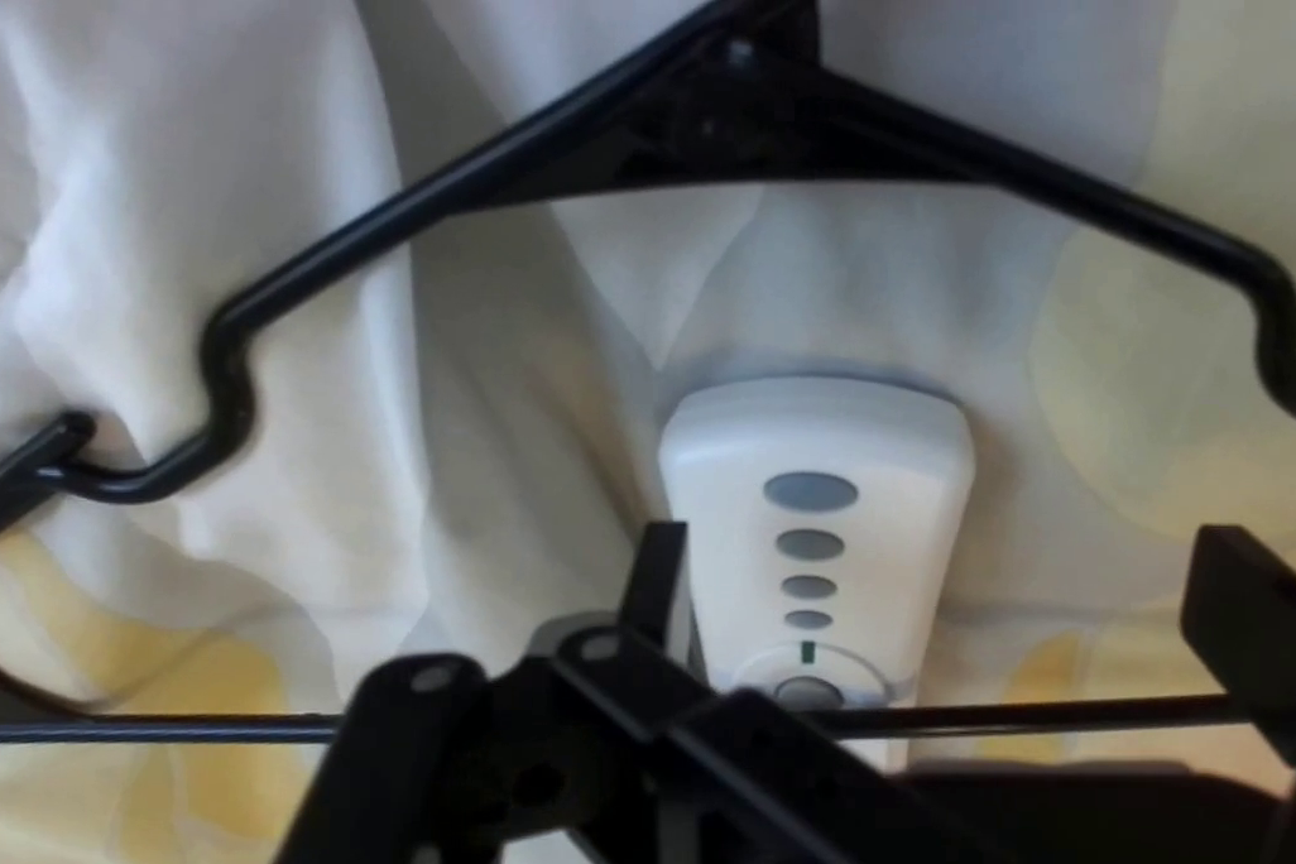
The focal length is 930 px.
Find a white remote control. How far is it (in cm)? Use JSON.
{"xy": [817, 505], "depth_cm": 17.5}
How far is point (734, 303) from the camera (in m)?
0.178
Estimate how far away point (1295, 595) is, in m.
0.130
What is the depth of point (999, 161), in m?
0.134
